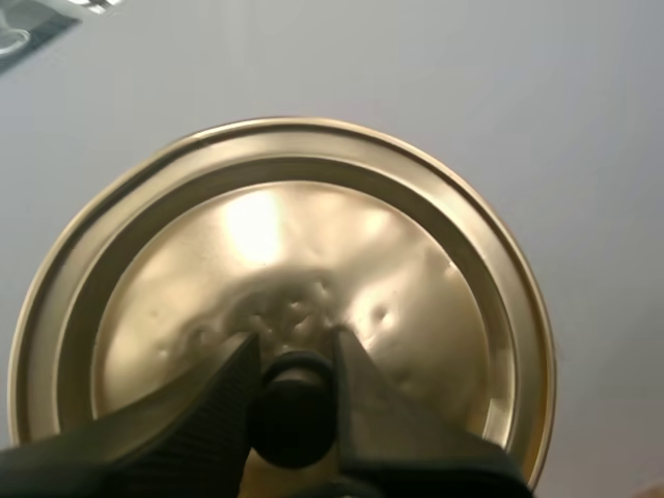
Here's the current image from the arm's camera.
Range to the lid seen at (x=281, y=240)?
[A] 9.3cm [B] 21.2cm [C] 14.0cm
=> [C]
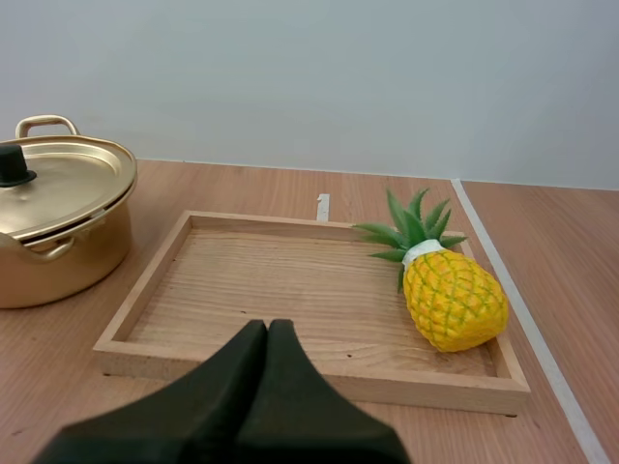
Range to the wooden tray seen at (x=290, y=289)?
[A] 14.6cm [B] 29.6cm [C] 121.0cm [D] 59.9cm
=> [B]
